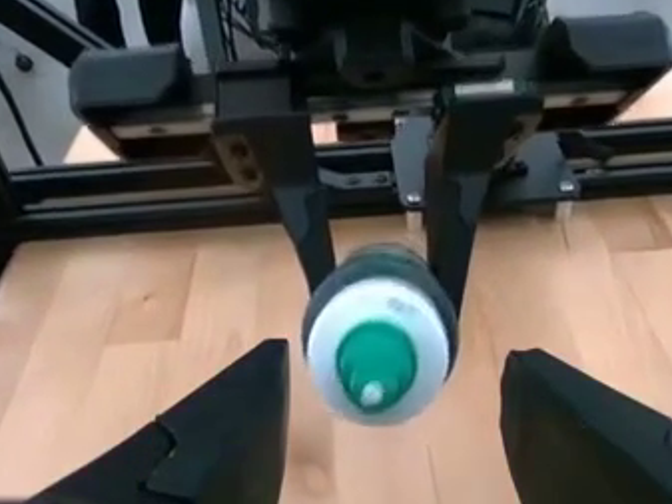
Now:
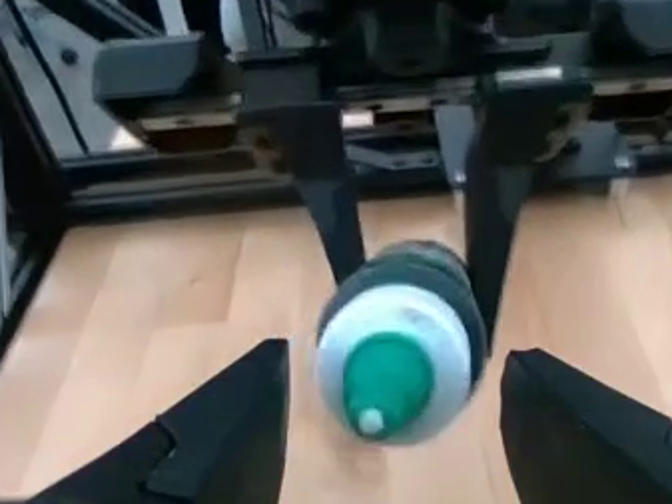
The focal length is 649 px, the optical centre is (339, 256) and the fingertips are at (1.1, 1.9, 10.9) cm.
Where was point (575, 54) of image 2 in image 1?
[525, 70]
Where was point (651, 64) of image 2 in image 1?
[592, 80]
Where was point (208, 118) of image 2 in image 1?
[180, 127]
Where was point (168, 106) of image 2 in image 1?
[142, 115]
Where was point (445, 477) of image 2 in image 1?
[392, 492]
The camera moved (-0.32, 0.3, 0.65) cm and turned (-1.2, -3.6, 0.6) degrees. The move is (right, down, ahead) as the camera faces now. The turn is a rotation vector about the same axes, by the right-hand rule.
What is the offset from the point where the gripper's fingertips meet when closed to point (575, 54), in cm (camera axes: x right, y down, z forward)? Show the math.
Same point in image 1: (525, 70)
Lens distortion: small
Without the rotation = (525, 70) rotated by (1.2, 3.6, -0.6) degrees = (569, 49)
Disparity in x = 569 - 575 = -6 px, too small to triangulate
Depth by eye ≈ 19.7 cm
Right of the camera = (x - centre x) × depth / focal length = (575 - 339) × 19.7 / 649 = 7.2 cm
Down from the camera = (y - centre y) × depth / focal length = (54 - 256) × 19.7 / 649 = -6.1 cm
From the fingertips = (right, down, depth) - fingertips = (7.2, -6.1, 19.7) - (1.1, 1.9, 10.9) = (6.1, -8.0, 8.8) cm
Between the fingers? no
